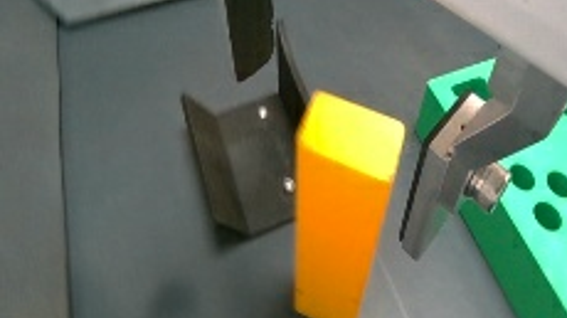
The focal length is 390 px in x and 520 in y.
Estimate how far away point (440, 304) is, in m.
0.32
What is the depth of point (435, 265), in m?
0.34
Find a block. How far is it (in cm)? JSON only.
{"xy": [341, 203], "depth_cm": 20.7}
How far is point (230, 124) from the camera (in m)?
0.39
